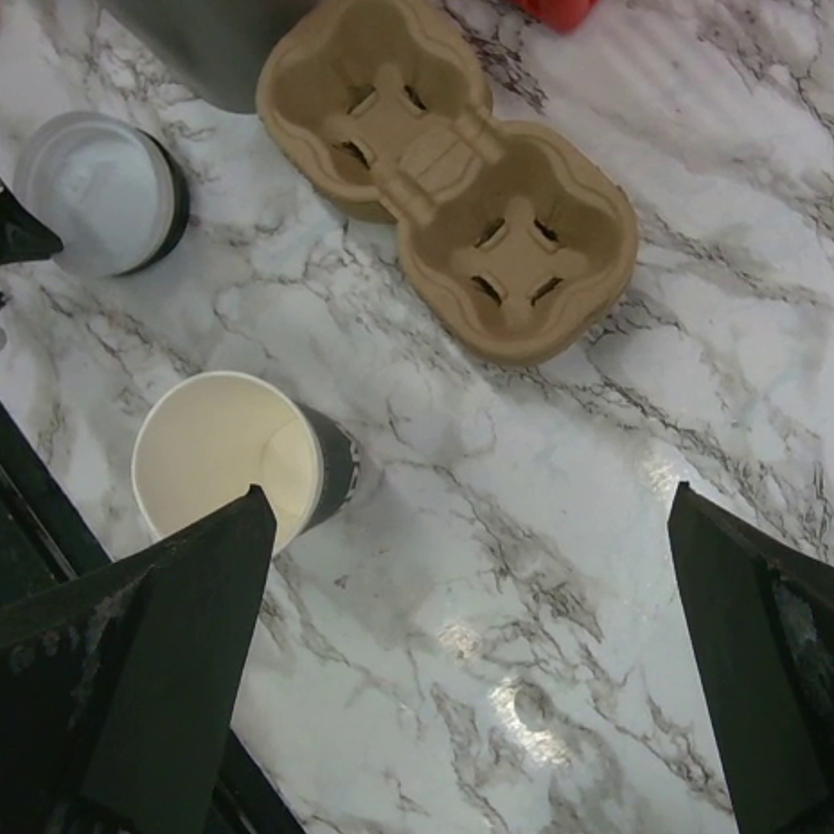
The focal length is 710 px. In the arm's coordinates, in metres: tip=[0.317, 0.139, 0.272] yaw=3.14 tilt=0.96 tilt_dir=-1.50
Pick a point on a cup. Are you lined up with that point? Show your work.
Cup: at (223, 432)
Going straight down, the gripper lands at: (534, 492)
Offset right in the picture ≈ -0.164 m
Offset up in the picture ≈ 0.035 m
Picture right, in the arm's axes = (cos(yaw), sin(yaw)) = (cos(3.14), sin(3.14)) = (-1.000, 0.002)
Picture up, in the arm's axes = (-sin(yaw), cos(yaw)) = (-0.002, -1.000)
Move = offset right × picture right + offset up × picture up = -0.164 × (-1.000, 0.002) + 0.035 × (-0.002, -1.000) = (0.164, -0.035) m
New position = tip + move = (0.317, 0.139) + (0.164, -0.035) = (0.481, 0.104) m
Distance to move = √(0.164² + (-0.035)²) = 0.168 m
Lined up (within 0.02 m)? 0.168 ≥ 0.02, so no
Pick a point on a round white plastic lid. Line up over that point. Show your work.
Round white plastic lid: at (94, 180)
Going straight down, the gripper lands at: (534, 492)
Offset right in the picture ≈ -0.259 m
Offset up in the picture ≈ 0.190 m
Picture right, in the arm's axes = (cos(yaw), sin(yaw)) = (cos(3.14), sin(3.14)) = (-1.000, 0.002)
Picture up, in the arm's axes = (-sin(yaw), cos(yaw)) = (-0.002, -1.000)
Move = offset right × picture right + offset up × picture up = -0.259 × (-1.000, 0.002) + 0.190 × (-0.002, -1.000) = (0.259, -0.191) m
New position = tip + move = (0.317, 0.139) + (0.259, -0.191) = (0.576, -0.052) m
Distance to move = √(0.259² + (-0.191)²) = 0.322 m
Lined up already (within 0.02 m)? 0.322 ≥ 0.02, so no
